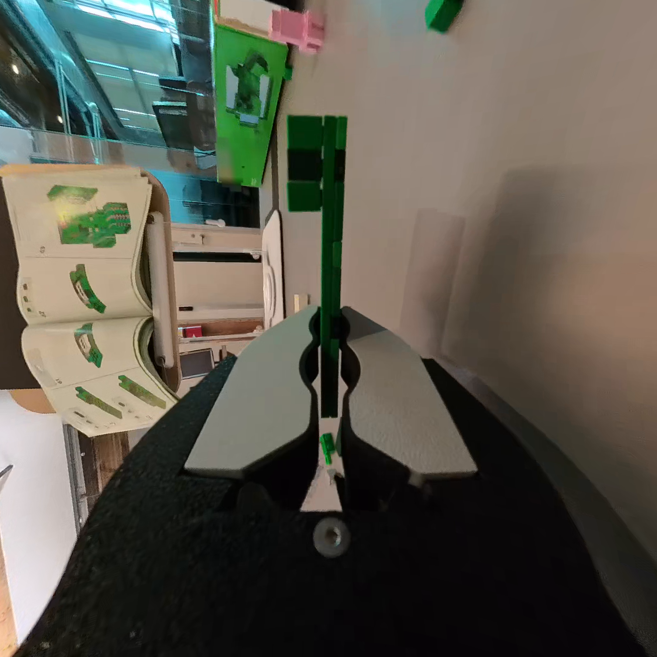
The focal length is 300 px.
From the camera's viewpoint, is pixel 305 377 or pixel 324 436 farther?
pixel 324 436

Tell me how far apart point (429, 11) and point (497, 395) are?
0.470ft

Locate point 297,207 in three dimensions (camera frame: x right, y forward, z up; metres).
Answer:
(-0.009, 0.088, 0.036)

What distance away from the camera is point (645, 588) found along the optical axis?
0.067 metres

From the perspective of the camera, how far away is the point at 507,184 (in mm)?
95

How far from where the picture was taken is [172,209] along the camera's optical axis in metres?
3.410

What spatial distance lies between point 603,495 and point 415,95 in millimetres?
161

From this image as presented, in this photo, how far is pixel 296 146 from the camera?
82 millimetres

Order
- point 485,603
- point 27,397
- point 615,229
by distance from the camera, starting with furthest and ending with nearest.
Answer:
1. point 27,397
2. point 615,229
3. point 485,603

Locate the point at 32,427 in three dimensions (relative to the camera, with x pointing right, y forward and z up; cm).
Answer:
(-313.8, 314.2, -105.3)

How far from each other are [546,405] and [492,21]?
0.122 m

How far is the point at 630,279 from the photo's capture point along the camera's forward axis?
6.7 cm

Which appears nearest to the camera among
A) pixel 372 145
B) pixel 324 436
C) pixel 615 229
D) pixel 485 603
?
pixel 485 603

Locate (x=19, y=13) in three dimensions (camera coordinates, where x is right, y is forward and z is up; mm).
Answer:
(-3547, 3437, 3614)

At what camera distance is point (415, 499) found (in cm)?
5.8

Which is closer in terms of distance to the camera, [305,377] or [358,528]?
[358,528]

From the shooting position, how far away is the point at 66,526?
334.7 cm

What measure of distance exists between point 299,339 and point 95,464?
4979 mm

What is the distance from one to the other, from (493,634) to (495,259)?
0.094 metres

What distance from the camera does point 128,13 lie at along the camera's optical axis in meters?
4.432

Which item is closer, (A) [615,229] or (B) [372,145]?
(A) [615,229]

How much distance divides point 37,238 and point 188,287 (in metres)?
3.455

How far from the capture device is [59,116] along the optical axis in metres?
4.132
